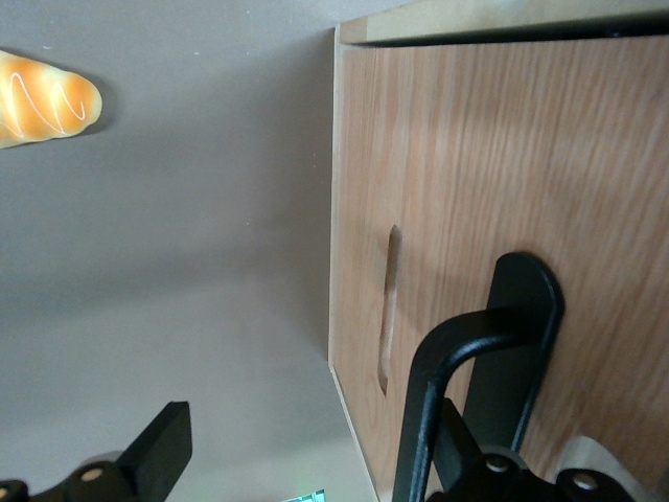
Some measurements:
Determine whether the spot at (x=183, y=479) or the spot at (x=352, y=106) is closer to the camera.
the spot at (x=352, y=106)
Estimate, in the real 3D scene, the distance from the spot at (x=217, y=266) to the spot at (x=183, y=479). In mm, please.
287 millimeters
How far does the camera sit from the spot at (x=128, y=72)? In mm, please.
294 millimeters
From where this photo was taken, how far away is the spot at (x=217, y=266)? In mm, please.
374 millimeters
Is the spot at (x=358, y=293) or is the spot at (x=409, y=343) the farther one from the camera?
the spot at (x=358, y=293)
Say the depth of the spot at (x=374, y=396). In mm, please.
304 millimeters
